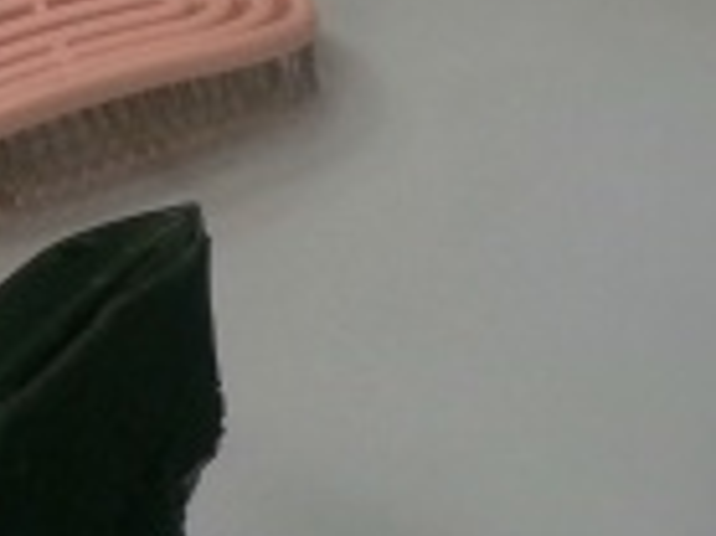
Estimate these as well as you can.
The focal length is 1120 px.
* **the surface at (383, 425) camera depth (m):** 0.213
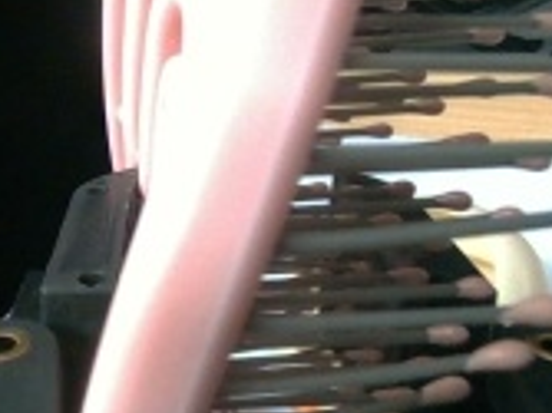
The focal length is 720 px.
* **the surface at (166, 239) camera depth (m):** 0.054
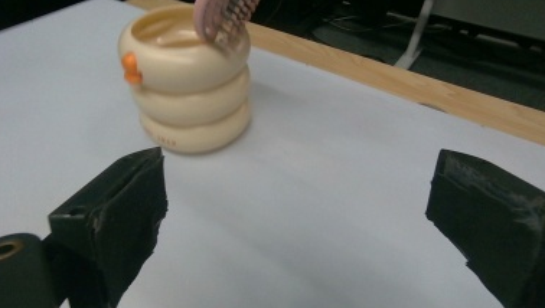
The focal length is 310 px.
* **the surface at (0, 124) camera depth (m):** 0.294
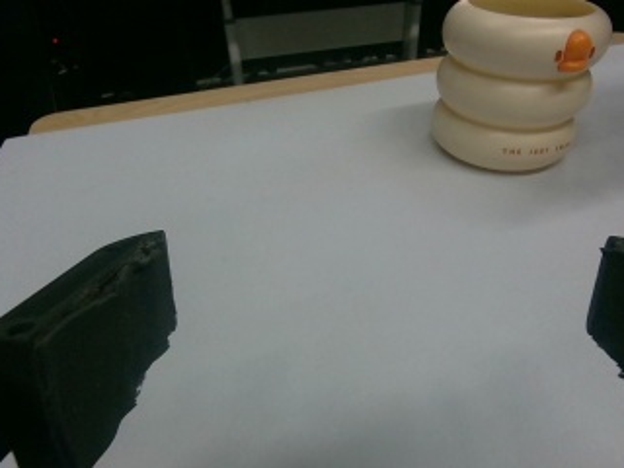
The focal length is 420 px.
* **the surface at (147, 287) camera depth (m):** 0.077
